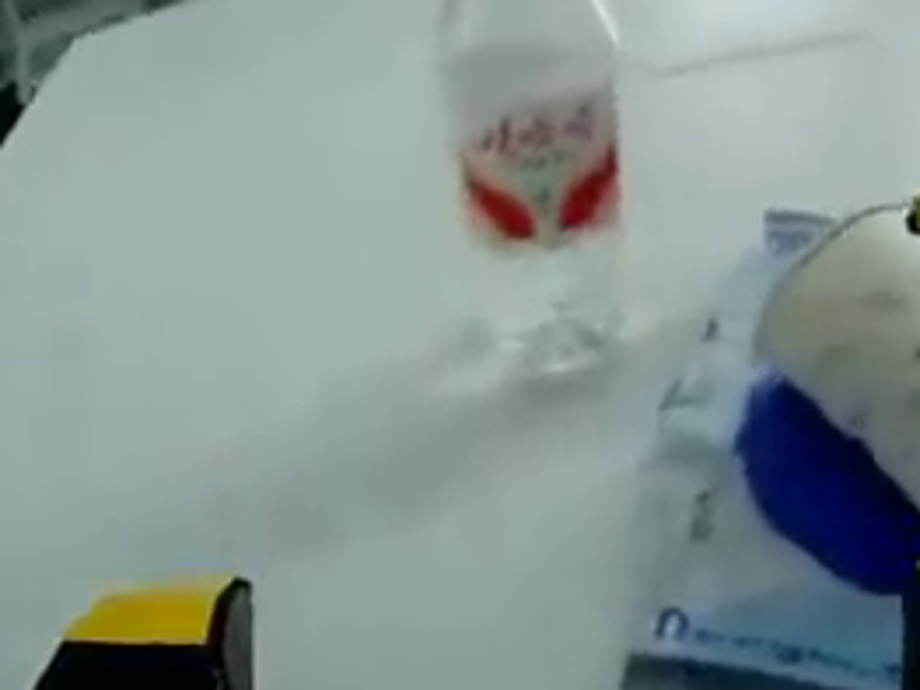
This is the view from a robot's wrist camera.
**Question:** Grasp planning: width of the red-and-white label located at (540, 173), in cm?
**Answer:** 4.7 cm

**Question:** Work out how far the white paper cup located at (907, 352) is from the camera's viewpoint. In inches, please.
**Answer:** 6.8 in

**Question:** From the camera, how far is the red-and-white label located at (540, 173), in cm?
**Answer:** 21.6 cm

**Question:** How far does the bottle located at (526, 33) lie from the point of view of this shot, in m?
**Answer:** 0.198 m

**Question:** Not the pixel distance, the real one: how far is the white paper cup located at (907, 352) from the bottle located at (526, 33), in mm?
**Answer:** 132 mm

